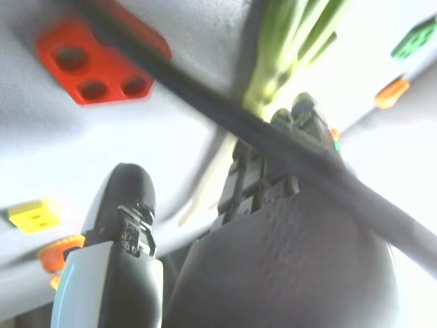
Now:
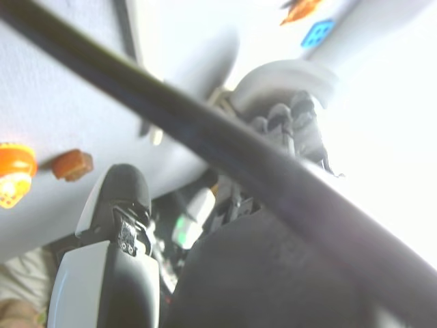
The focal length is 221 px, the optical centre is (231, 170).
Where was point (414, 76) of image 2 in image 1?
[387, 187]
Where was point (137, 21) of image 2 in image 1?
[219, 168]
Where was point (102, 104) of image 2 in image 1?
[160, 204]
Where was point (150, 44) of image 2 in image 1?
[218, 175]
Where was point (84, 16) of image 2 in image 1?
[185, 163]
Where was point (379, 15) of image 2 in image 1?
[361, 143]
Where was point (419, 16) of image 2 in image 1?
[390, 149]
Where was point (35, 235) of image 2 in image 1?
[29, 303]
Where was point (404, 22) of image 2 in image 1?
[379, 151]
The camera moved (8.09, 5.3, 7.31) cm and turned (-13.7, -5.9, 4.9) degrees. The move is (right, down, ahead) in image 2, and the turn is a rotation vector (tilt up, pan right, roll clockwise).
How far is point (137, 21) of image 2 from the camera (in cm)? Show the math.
Same point in image 1: (219, 168)
Lens distortion: small
Without the rotation = (219, 168) rotated by (13.7, 5.9, -4.9) degrees = (239, 114)
Parallax in x = 239 - 137 = 102 px
Pixels from centre = 239 - 231 = 8 px
Depth = (focal length * move right - pixels from centre * move ahead) / parallax = (221 * 8.09 - 8 * 7.31) / 102 = (1787.89 - 58.48) / 102 = 1729.41 / 102 = 17.0 cm
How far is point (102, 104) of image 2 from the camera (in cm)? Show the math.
Same point in image 1: (160, 204)
Lens distortion: small
Without the rotation = (160, 204) rotated by (13.7, 5.9, -4.9) degrees = (186, 155)
Parallax in x = 186 - 102 = 84 px
Pixels from centre = 186 - 231 = -45 px
Depth = (focal length * move right - pixels from centre * move ahead) / parallax = (221 * 8.09 - (-45) * 7.31) / 84 = (1787.89 - (-328.95)) / 84 = 2116.84 / 84 = 25.2 cm
